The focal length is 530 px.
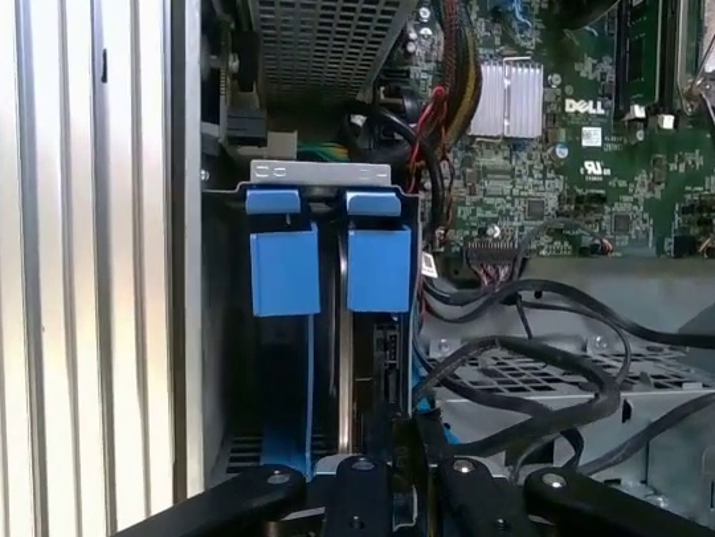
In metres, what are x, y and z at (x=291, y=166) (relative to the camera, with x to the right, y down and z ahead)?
(-0.020, -0.032, 0.163)

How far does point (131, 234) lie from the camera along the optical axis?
30.1 centimetres

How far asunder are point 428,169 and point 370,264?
82 millimetres

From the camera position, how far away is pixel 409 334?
0.578ft

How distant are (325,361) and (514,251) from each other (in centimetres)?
16.9

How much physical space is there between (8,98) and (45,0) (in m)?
0.058

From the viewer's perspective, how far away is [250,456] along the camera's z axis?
221 mm

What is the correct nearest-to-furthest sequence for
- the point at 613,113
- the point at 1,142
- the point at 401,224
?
1. the point at 401,224
2. the point at 1,142
3. the point at 613,113

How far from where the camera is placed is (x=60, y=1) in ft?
0.953

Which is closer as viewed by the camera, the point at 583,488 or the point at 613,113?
the point at 583,488

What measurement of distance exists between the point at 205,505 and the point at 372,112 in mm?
182

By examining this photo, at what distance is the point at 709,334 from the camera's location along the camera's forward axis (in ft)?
0.913

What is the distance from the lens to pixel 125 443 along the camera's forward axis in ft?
0.994

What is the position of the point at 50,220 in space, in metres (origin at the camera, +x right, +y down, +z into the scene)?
(-0.173, -0.027, 0.293)

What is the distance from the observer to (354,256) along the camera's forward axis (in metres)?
0.166

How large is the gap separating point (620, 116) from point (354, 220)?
0.233 metres

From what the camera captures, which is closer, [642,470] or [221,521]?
[221,521]

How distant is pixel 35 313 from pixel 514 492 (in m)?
0.289

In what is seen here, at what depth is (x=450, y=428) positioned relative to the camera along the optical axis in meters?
0.234

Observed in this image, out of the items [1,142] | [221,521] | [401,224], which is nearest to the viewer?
[221,521]

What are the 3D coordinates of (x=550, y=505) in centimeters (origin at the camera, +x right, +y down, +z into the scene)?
(3.5, 4.3, 9.4)

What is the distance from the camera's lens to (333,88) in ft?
0.834
